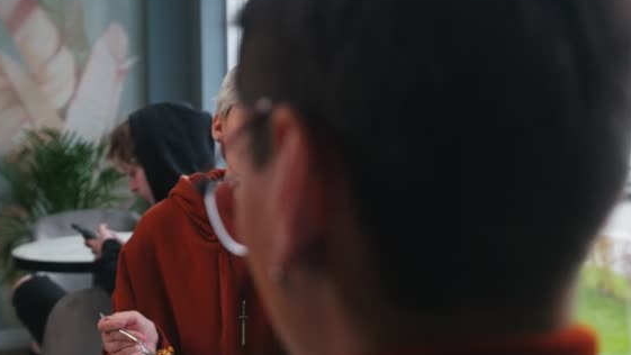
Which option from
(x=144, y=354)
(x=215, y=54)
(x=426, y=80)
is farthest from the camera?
(x=215, y=54)

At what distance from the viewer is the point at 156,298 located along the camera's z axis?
1551 millimetres

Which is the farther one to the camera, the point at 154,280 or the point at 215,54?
the point at 215,54

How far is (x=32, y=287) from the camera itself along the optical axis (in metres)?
3.29

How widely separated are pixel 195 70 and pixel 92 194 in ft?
3.26

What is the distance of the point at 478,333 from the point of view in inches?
16.7

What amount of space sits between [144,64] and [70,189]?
0.94m

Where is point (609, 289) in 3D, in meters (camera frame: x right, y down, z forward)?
(0.70, 0.27, 1.81)

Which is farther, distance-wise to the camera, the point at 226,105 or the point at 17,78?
the point at 17,78

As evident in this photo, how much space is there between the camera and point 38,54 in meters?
4.66

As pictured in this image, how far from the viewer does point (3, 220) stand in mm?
4685

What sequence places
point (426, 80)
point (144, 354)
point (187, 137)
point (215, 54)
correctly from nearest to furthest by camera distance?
point (426, 80) → point (144, 354) → point (187, 137) → point (215, 54)

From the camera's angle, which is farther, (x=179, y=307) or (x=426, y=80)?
(x=179, y=307)

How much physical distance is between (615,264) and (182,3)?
3642mm

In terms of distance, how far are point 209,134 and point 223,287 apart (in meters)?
1.06

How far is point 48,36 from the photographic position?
468cm

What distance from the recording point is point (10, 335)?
4.79 metres

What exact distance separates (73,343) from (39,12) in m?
3.12

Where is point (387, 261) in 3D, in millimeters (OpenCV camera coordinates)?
(40, 47, 422)

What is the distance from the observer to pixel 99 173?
478cm

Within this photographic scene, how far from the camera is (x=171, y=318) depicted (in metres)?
1.57

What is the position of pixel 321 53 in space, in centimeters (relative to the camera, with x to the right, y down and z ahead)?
(0, -7, 41)

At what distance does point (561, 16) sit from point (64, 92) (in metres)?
4.66
